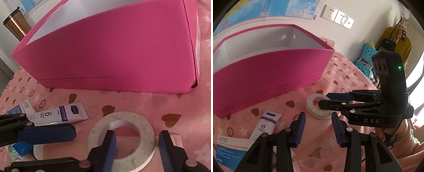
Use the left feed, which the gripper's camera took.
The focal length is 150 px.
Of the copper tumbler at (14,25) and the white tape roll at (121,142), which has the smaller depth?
The white tape roll is in front.
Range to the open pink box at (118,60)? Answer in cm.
Roughly 14.4cm.
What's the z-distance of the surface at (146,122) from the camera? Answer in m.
Approximately 0.123m.
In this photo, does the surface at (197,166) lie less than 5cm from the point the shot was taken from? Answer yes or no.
no
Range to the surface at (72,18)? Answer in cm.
The depth is 36.6cm.
